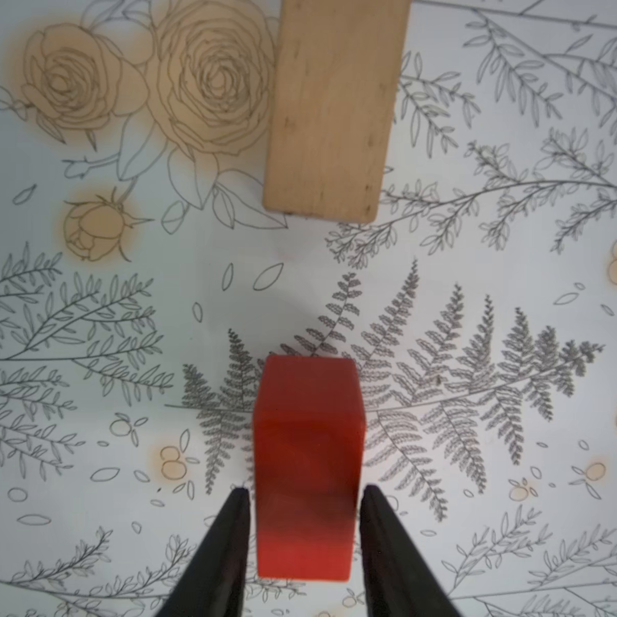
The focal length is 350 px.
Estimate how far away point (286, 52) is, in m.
0.078
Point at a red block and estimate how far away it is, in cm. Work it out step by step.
Location: (310, 422)
Edge pixels: (254, 466), (360, 470)
Apparent span = √((360 - 254)² + (470 - 466)²) = 106 px
Physical span ≈ 2.7 cm
Distance = focal length · physical span / apparent span = 350 · 2.7 / 106 = 8.9 cm
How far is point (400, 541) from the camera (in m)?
0.071
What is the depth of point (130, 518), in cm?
13.2
